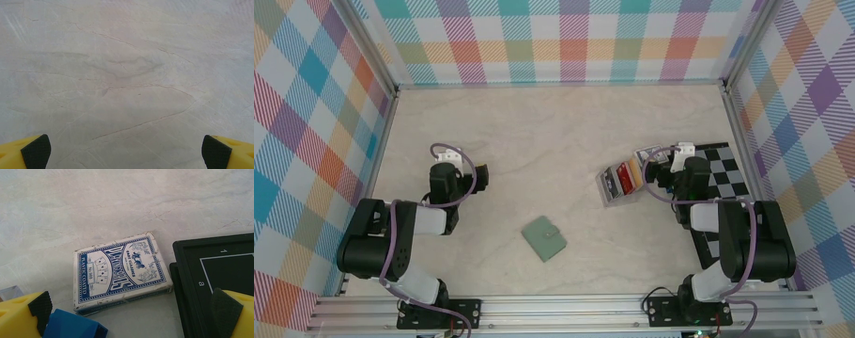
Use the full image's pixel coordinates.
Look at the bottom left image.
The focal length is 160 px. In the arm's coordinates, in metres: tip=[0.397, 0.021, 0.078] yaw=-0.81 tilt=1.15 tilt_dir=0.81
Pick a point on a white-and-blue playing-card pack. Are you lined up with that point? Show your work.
White-and-blue playing-card pack: pixel (120, 271)
Where the gripper would land, going straight down: (139, 325)
Error right in the picture ≈ -0.015 m
Error up in the picture ≈ 0.044 m
Picture right, in the arm's axes = (cos(yaw), sin(yaw)) = (cos(-0.81), sin(-0.81)) = (0.689, -0.724)
Picture up, in the arm's axes = (-sin(yaw), cos(yaw)) = (0.724, 0.689)
Move = error right * picture right + error up * picture up = -0.015 * (0.689, -0.724) + 0.044 * (0.724, 0.689) = (0.022, 0.041) m
Target = tip + move = (0.397, 0.021) + (0.022, 0.041) = (0.419, 0.062) m
Distance to move = sqrt(0.022^2 + 0.041^2) = 0.047 m
Lined up (within 0.02 m)? 0.047 >= 0.02, so no
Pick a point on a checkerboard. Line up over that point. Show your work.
Checkerboard: pixel (223, 271)
Where the gripper would land, going straight down: (139, 325)
Error right in the picture ≈ 0.067 m
Error up in the picture ≈ 0.027 m
Picture right, in the arm's axes = (cos(yaw), sin(yaw)) = (cos(-0.81), sin(-0.81)) = (0.689, -0.724)
Picture up, in the arm's axes = (-sin(yaw), cos(yaw)) = (0.724, 0.689)
Move = error right * picture right + error up * picture up = 0.067 * (0.689, -0.724) + 0.027 * (0.724, 0.689) = (0.066, -0.030) m
Target = tip + move = (0.397, 0.021) + (0.066, -0.030) = (0.463, -0.009) m
Distance to move = sqrt(0.066^2 + (-0.030)^2) = 0.072 m
Lined up before moving (within 0.02 m)? 0.072 >= 0.02, so no
